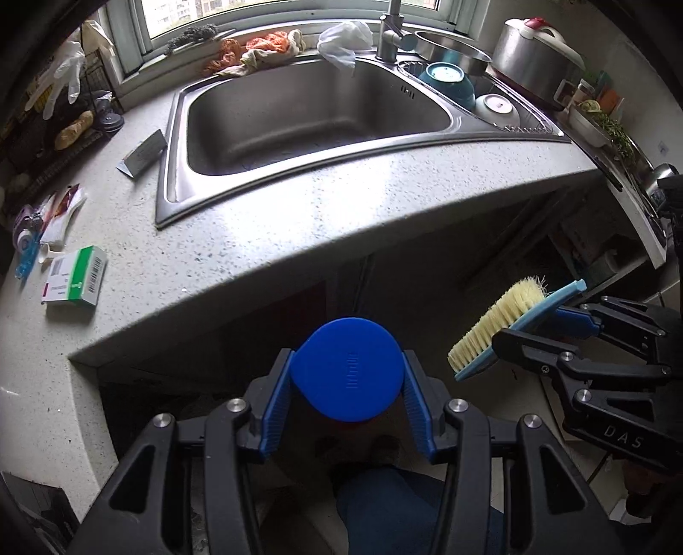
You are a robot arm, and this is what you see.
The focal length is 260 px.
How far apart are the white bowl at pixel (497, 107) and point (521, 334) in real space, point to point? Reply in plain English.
distance from the white bowl at pixel (497, 107) to point (521, 334) is roughly 20.7 inches
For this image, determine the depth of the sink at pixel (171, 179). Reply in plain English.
The depth of the sink at pixel (171, 179) is 8.8 inches.
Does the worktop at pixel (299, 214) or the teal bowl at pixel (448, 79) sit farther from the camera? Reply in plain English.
Of the two, the worktop at pixel (299, 214) and the teal bowl at pixel (448, 79), the farther is the teal bowl.
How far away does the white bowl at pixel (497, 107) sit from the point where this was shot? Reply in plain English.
The camera is separated from the white bowl at pixel (497, 107) by 14.7 inches.
